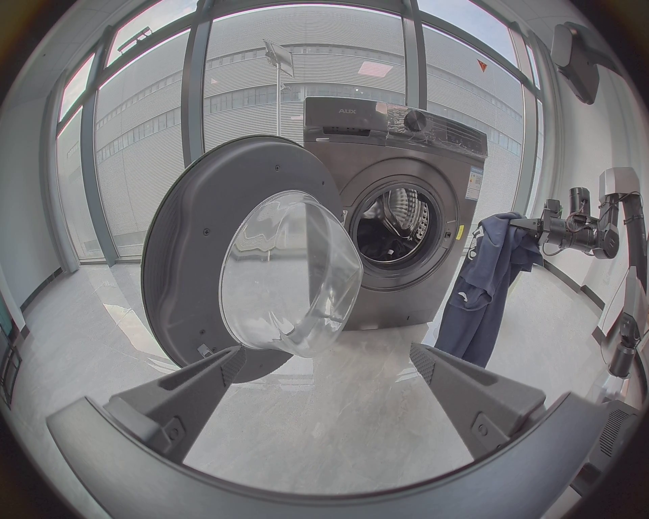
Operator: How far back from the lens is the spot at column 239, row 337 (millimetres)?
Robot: 229 millimetres
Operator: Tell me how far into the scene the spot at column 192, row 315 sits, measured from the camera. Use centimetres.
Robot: 16.3 centimetres
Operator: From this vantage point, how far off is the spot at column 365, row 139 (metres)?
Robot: 0.391 metres
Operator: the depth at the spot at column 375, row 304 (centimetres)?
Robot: 66.1 centimetres
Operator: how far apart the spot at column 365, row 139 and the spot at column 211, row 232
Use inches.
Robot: 16.7 inches
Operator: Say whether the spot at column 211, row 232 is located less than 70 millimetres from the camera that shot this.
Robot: no
